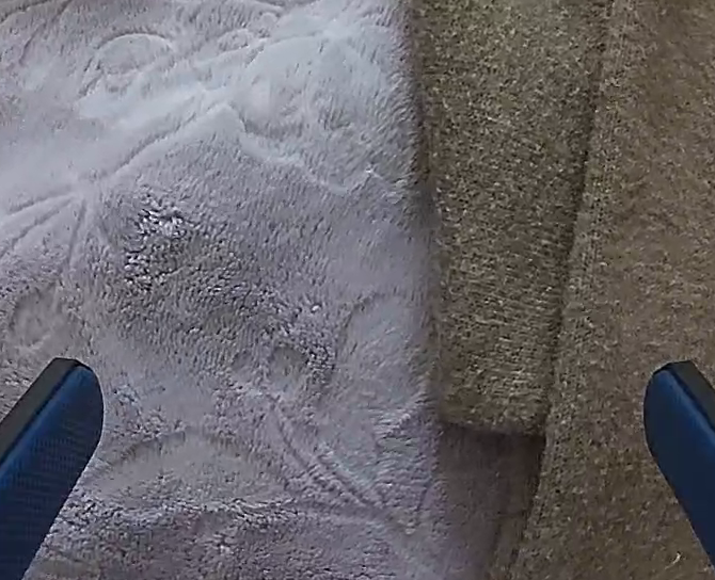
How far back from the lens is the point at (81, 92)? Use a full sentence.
Seen from the camera, the point at (81, 92) lies at a depth of 142 mm.
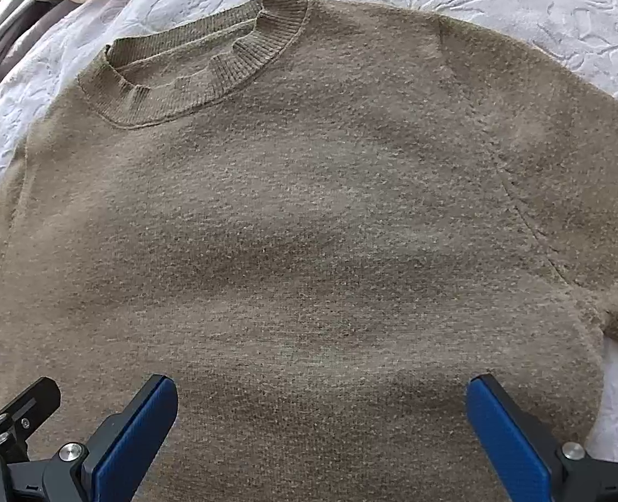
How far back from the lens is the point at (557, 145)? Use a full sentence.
Seen from the camera, the point at (557, 145) lies at a depth of 140 mm.
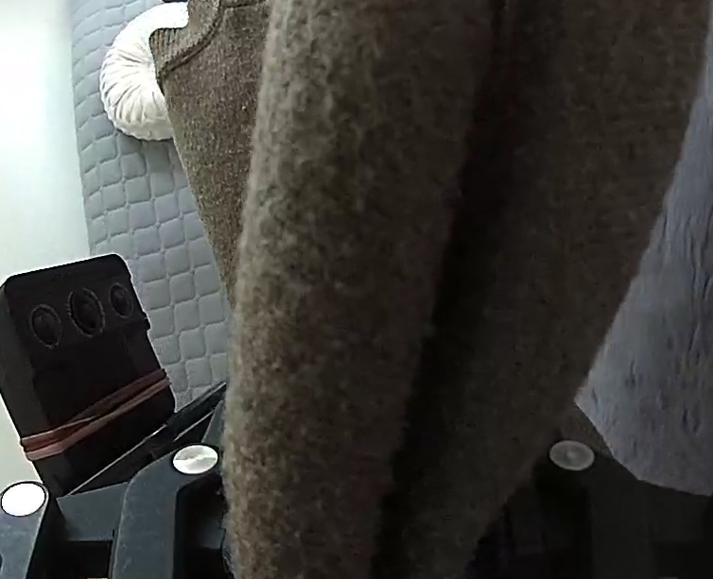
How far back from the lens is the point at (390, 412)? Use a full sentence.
Seen from the camera, the point at (390, 412) lies at a depth of 63 mm.
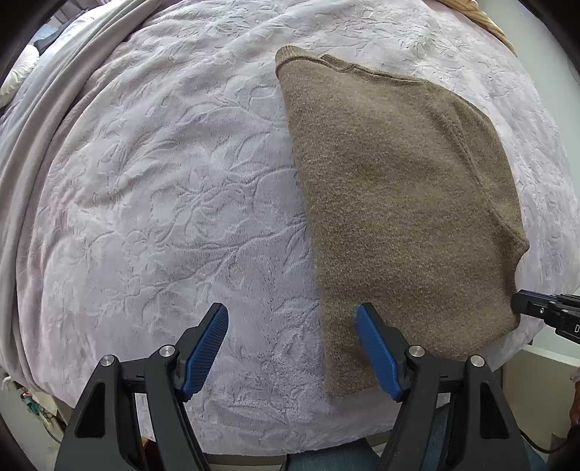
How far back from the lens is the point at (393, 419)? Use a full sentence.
Seen from the camera, the point at (393, 419) lies at a depth of 149 mm.
